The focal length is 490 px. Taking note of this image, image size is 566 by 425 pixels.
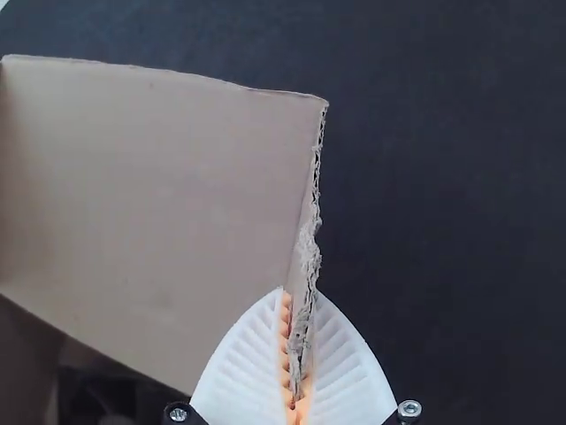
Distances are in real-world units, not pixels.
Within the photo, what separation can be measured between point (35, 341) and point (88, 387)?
0.045 metres

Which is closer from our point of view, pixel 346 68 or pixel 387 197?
pixel 387 197

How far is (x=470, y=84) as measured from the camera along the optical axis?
323 mm

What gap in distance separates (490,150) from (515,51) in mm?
103

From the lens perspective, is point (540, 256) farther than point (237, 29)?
No

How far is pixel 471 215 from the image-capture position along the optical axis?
28.8 cm

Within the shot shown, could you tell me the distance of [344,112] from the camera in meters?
0.328

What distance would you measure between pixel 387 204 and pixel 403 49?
5.19 inches

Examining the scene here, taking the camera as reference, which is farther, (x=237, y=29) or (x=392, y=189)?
(x=237, y=29)

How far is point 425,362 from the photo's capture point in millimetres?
261

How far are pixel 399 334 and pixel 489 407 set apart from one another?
0.074m

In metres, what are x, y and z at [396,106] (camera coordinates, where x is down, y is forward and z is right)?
(-0.081, 0.324, 0.074)

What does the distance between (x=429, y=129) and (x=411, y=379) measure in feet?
0.539

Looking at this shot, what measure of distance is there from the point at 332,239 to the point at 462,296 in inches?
3.43

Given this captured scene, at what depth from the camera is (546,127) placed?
302mm

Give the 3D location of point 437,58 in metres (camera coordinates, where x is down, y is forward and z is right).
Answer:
(-0.124, 0.335, 0.112)

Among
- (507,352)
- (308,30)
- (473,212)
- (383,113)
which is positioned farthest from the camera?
(308,30)

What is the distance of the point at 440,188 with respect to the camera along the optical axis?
0.977ft

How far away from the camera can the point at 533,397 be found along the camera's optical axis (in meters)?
0.240

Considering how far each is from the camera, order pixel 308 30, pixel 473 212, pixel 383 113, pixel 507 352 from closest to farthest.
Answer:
pixel 507 352 → pixel 473 212 → pixel 383 113 → pixel 308 30

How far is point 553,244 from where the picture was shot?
0.893 ft

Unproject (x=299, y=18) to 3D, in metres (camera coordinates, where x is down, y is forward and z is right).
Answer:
(-0.168, 0.369, 0.008)

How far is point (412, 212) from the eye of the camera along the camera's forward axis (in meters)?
0.294
